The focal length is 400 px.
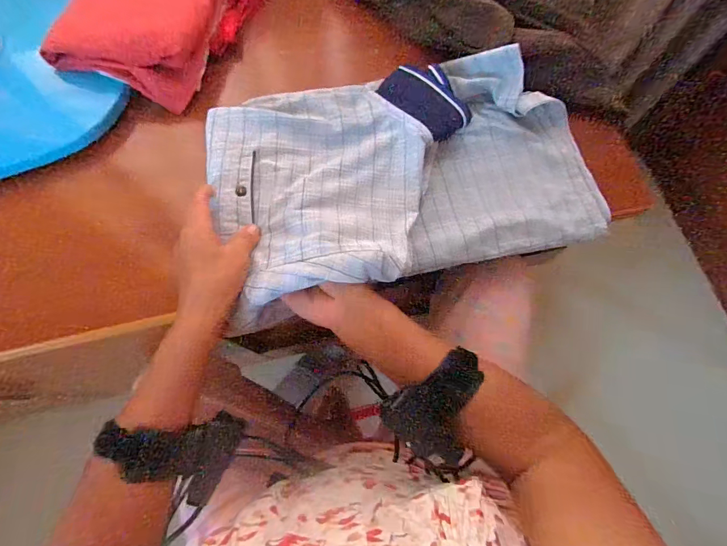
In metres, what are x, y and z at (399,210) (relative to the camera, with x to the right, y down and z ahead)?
(0.039, -0.067, 0.429)

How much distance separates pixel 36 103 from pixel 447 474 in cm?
69.0

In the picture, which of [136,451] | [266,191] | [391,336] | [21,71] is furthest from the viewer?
[21,71]

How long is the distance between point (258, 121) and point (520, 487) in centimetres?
43.2

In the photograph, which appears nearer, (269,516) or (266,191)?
(269,516)

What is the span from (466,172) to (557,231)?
0.122 meters

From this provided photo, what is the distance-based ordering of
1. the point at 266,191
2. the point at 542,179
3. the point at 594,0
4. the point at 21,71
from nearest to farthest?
the point at 266,191, the point at 542,179, the point at 21,71, the point at 594,0

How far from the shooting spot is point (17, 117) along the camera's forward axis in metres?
0.529

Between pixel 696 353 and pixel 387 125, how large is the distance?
0.372m

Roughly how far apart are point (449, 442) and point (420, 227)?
0.217 meters

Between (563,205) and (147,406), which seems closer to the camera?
(147,406)

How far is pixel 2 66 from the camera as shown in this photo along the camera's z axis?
0.515m

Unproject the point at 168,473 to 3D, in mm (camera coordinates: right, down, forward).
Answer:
(-156, 160, 318)

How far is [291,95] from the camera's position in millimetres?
455

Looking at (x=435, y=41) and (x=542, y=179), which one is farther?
(x=435, y=41)

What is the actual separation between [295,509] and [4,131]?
1.942 feet

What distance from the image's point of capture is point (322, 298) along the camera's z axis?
37.5 centimetres

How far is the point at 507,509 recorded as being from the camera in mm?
306

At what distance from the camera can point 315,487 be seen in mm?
367

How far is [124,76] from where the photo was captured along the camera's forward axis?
445mm

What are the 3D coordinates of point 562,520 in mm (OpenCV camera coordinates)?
(141, 176, 281)

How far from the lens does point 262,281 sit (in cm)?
35.7

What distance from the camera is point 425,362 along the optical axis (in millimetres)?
363
